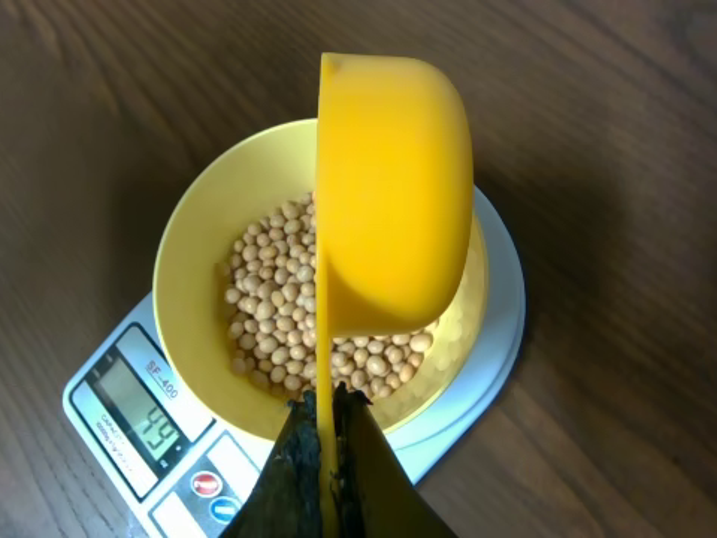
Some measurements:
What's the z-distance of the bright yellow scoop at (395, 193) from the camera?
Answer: ~9.1 centimeters
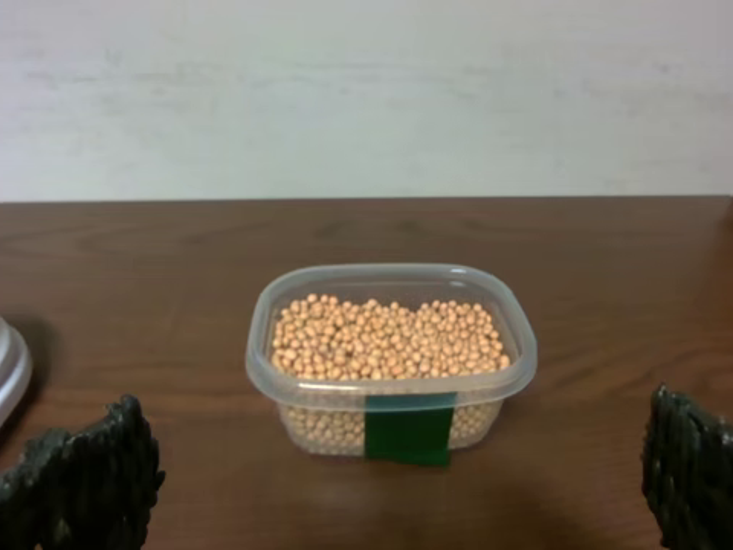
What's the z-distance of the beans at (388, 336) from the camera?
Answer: ~30.2 centimeters
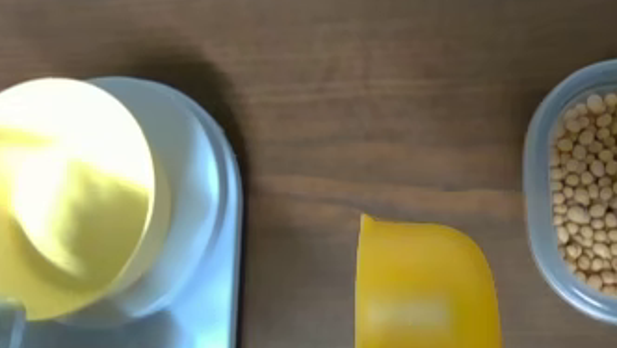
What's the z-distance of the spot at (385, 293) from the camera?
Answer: ~11.6 centimeters
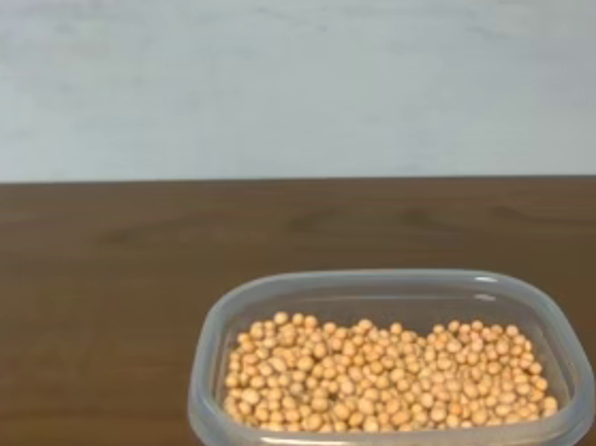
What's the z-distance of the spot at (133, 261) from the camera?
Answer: ~50.9 centimeters
